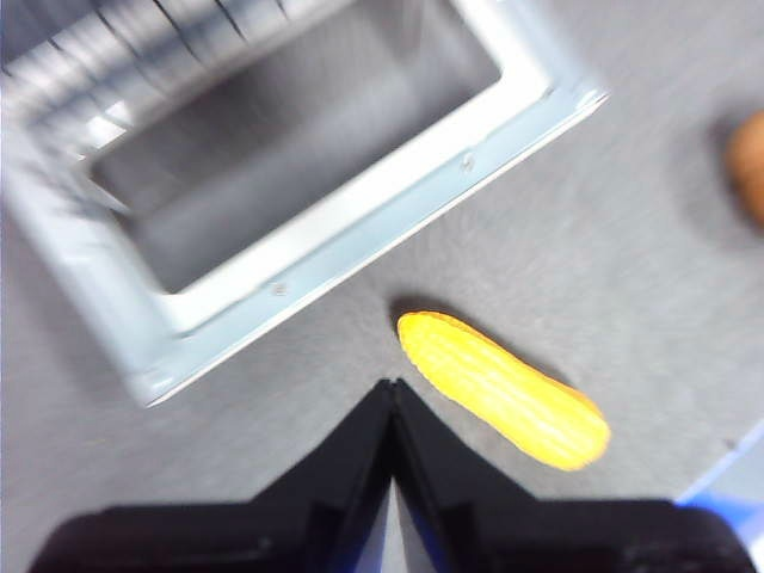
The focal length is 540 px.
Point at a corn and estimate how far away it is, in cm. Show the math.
Location: (544, 417)
Opposite edges: (482, 418), (517, 359)
Size in pixels = √((517 - 482)² + (418 - 359)²) = 69 px
Real size ≈ 3.9 cm
Distance = focal length × real size / size in pixels = 540 × 3.9 / 69 = 30.5 cm
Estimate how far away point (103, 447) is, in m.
0.320
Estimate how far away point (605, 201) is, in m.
0.355
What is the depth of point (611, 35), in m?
0.359
